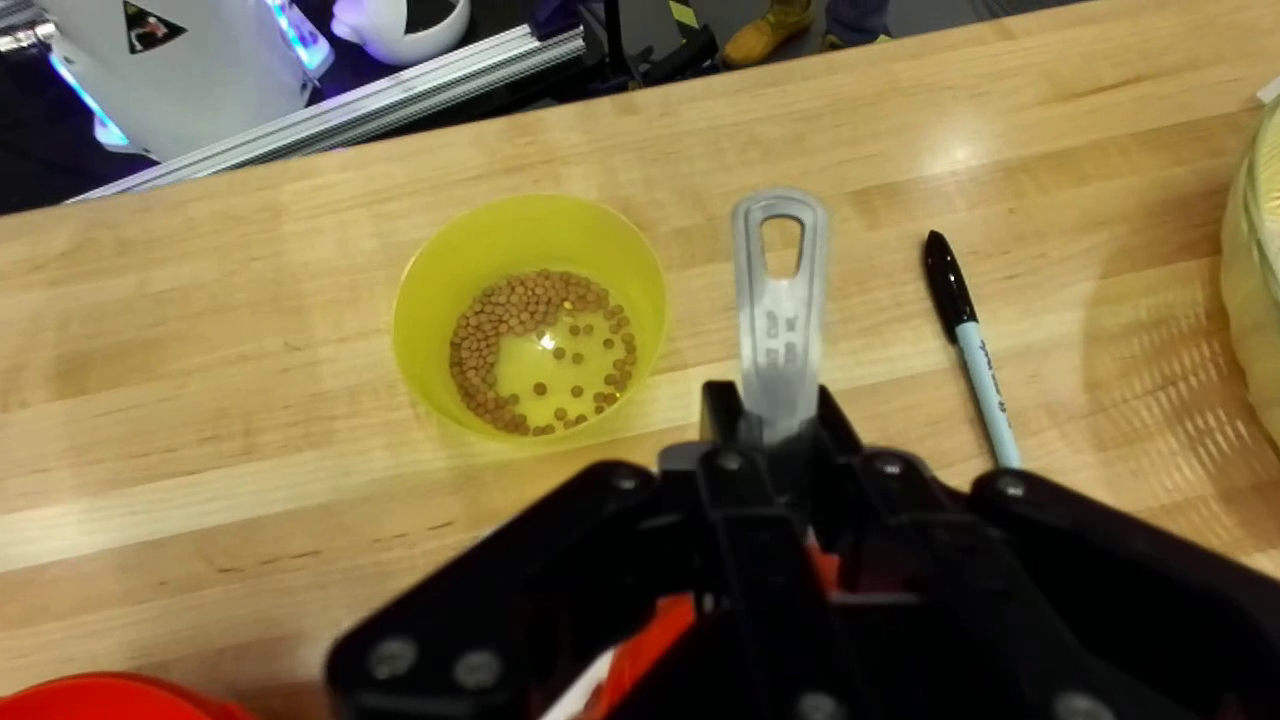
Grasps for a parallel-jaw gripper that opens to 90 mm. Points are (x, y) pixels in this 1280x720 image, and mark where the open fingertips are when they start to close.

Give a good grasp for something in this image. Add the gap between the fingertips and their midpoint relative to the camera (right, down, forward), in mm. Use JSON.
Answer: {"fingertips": [[922, 346], [997, 337]], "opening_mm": 35, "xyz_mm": [147, -8, 338]}

